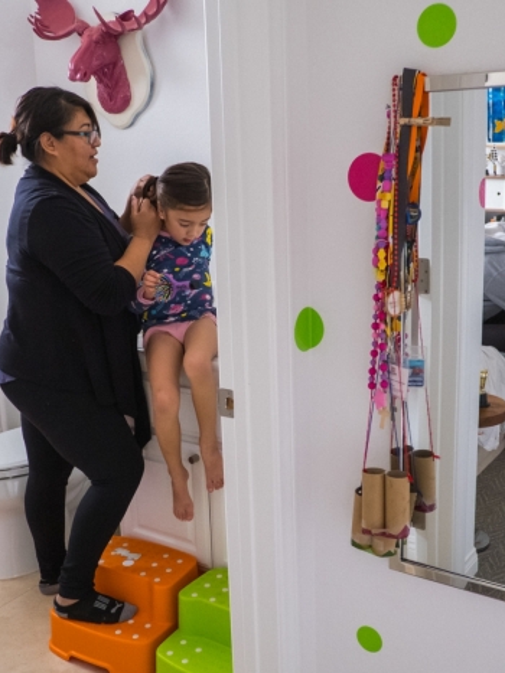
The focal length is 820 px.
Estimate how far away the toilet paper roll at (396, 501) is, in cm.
140.5
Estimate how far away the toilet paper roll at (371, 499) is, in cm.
141.4
